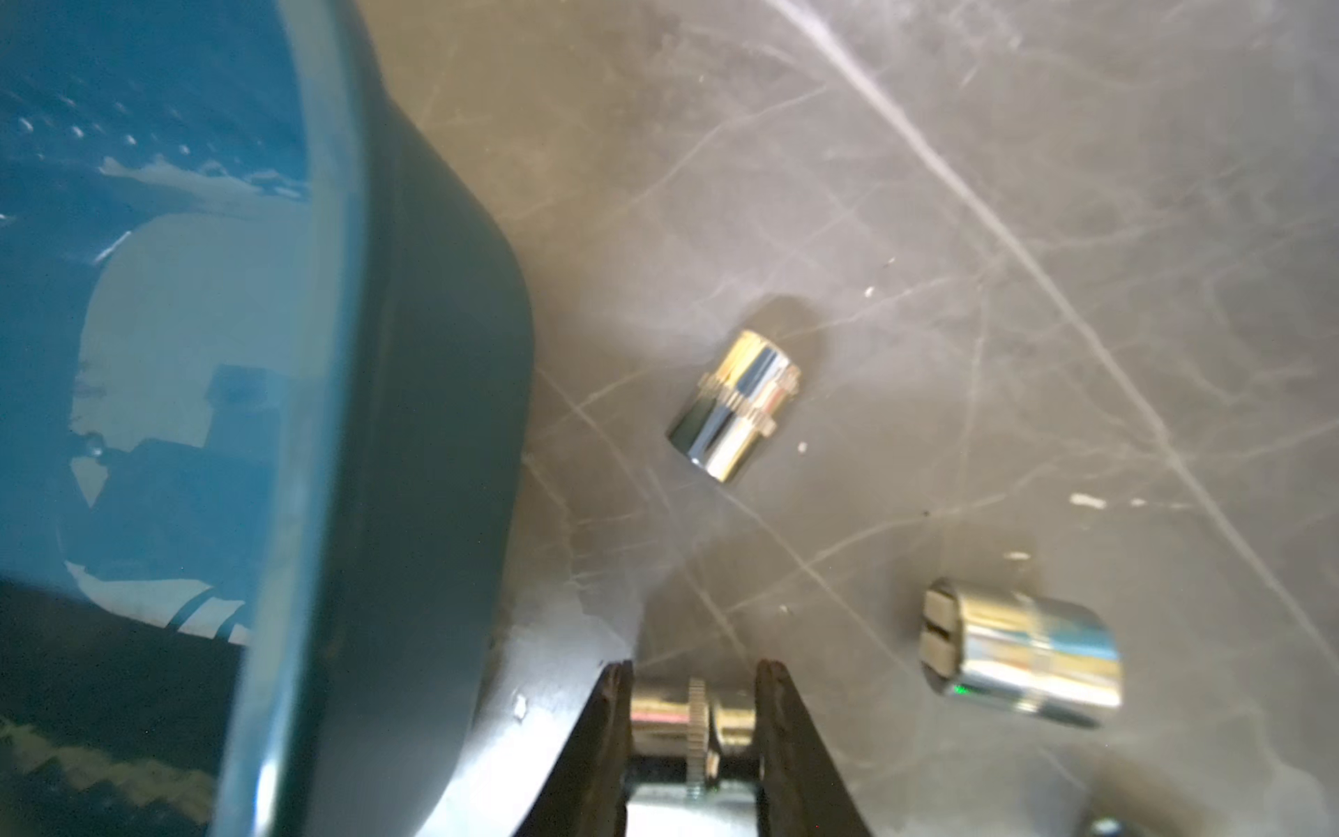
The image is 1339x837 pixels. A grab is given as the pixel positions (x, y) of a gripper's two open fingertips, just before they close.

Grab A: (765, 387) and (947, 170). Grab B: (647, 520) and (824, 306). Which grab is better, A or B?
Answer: B

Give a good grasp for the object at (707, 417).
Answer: [[656, 352], [810, 468]]

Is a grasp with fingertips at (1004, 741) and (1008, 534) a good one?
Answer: Yes

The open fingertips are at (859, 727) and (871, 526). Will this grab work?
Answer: No

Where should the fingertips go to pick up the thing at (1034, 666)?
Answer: [[986, 751], [1001, 523]]

